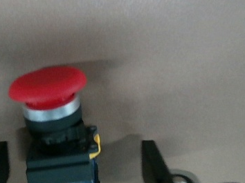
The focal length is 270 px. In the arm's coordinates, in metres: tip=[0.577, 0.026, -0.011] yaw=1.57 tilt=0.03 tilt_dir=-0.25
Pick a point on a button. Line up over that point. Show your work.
Button: pixel (50, 113)
Where the gripper would land: (74, 149)
Error right in the picture ~ -0.010 m
Error up in the picture ~ 0.034 m
Picture right, in the arm's axes = (cos(yaw), sin(yaw)) = (cos(1.57), sin(1.57)) = (0.001, 1.000)
Picture up, in the arm's axes = (-sin(yaw), cos(yaw)) = (-1.000, 0.001)
Move = error right * picture right + error up * picture up = -0.010 * (0.001, 1.000) + 0.034 * (-1.000, 0.001) = (-0.034, -0.010) m
Goal = tip + move = (0.577, 0.026) + (-0.034, -0.010) = (0.543, 0.016) m
Distance to move = sqrt((-0.034)**2 + (-0.010)**2) = 0.035 m
Lined up before the move (within 0.02 m)? 0.035 >= 0.02, so no
